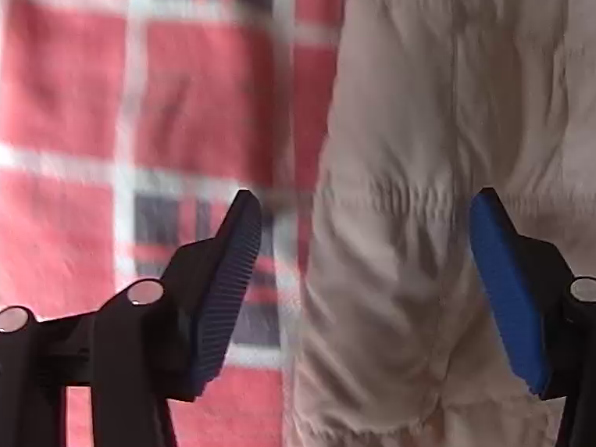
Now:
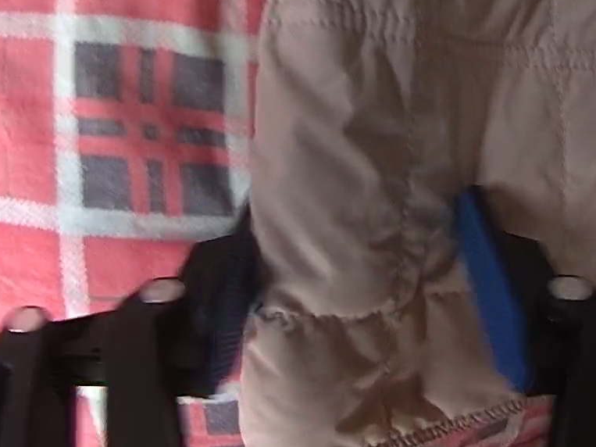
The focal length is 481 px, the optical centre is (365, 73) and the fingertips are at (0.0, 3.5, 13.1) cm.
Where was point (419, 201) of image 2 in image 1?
[445, 341]
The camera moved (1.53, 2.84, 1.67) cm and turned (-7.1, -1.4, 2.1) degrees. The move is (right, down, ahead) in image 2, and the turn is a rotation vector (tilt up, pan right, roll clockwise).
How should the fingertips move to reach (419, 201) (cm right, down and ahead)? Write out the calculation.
Same point in image 1: (445, 341)
Lens distortion: too large to triangulate
Depth ≈ 11.2 cm
Right of the camera = (x - centre x) × depth / focal length = (419 - 365) × 11.2 / 481 = 1.3 cm
Down from the camera = (y - centre y) × depth / focal length = (201 - 73) × 11.2 / 481 = 3.0 cm
Offset = (right, down, depth) - fingertips = (1.3, 3.0, 11.2) - (0.0, 3.5, 13.1) = (1.3, -0.5, -1.9) cm
Between the fingers? yes
